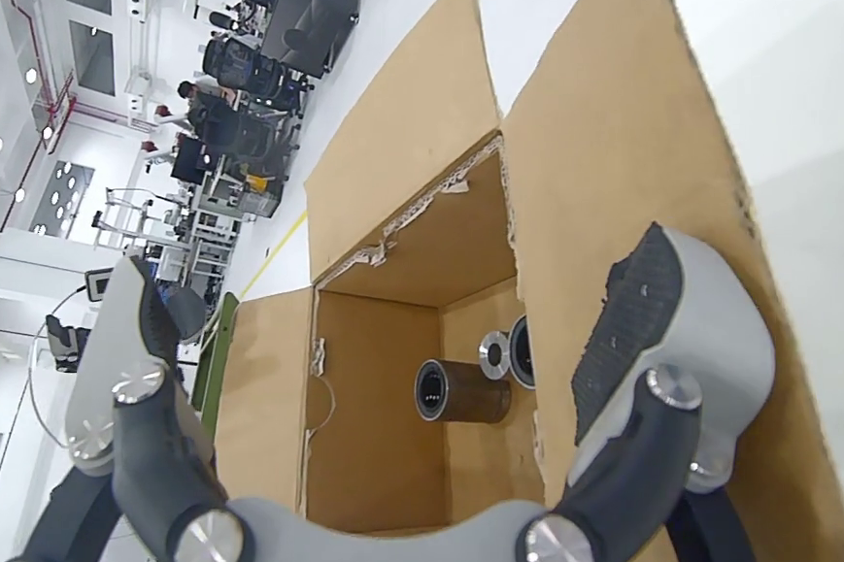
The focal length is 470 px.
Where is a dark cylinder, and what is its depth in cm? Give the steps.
Position in the image: (455, 393)
Edge pixels: (414, 389), (508, 394)
Apparent size = sqrt((508 - 414)**2 + (394 - 389)**2) = 94 px
Real size ~ 8.6 cm
Depth = focal length * real size / apparent size = 470 * 8.6 / 94 = 43.0 cm
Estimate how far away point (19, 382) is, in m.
5.958
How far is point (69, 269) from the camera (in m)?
5.406
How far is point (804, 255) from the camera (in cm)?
24.3
